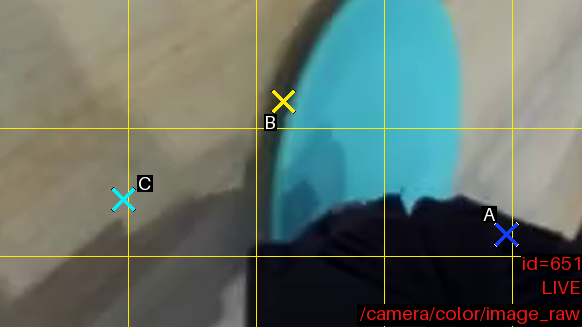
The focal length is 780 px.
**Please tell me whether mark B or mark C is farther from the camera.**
Mark B

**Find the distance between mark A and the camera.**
Roughly 17.3 cm

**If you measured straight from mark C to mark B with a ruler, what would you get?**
Roughly 5.9 cm

